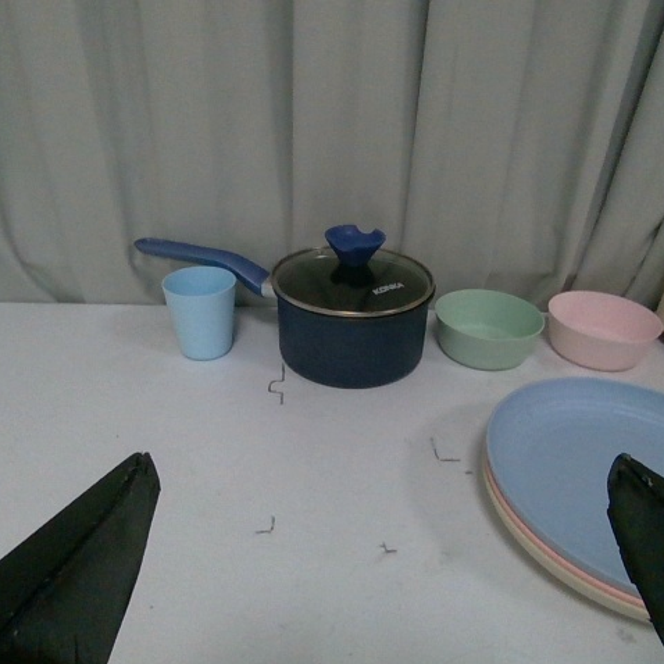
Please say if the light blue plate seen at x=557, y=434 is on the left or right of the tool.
Right, I think.

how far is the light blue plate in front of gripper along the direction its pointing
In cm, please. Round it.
Roughly 30 cm ahead of the tips.

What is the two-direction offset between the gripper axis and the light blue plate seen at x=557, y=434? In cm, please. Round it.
Go 20 cm to the right and 24 cm down.

